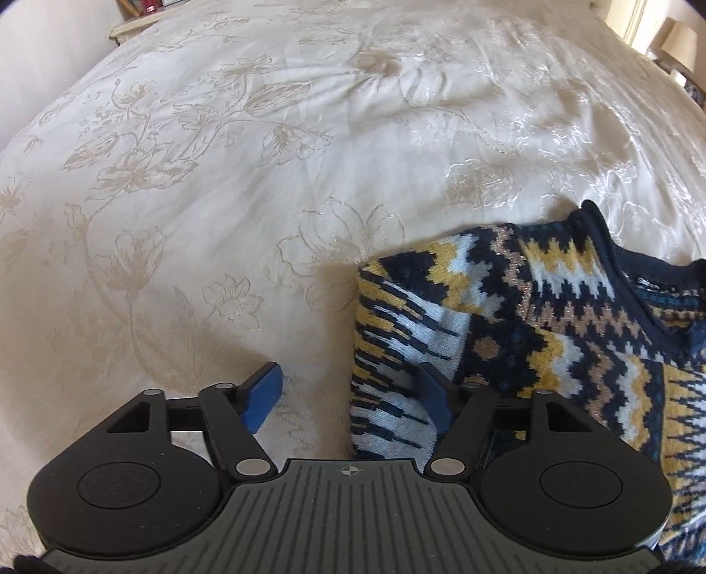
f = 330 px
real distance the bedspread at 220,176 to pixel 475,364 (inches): 7.1
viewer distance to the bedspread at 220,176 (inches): 7.4
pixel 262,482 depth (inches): 2.1
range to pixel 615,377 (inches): 5.0
